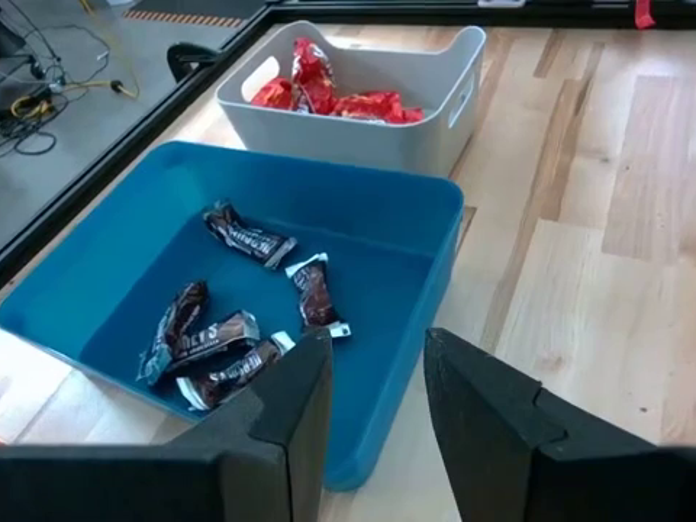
Looking through the camera, point (266,216) is about 15 inches away.
The front-to-back separation from point (132,399) back to point (511,141) is 4 inches.
Comparing how far point (293,119) and point (241,76) are from the camera, the nearer is point (293,119).
The range from the camera to point (677,122) is 15 inches.
The distance between the lens and point (364,81) is 18 inches.
